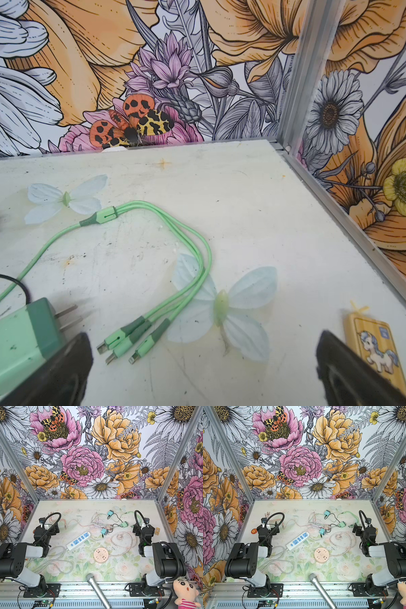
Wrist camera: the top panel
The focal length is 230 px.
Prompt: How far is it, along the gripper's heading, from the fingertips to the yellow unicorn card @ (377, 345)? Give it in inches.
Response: 1.9 inches

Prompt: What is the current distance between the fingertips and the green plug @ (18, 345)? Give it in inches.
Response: 5.6 inches

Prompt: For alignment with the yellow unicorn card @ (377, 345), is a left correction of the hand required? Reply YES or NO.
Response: NO

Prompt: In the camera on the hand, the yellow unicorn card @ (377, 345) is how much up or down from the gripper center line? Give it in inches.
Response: Down 2.9 inches

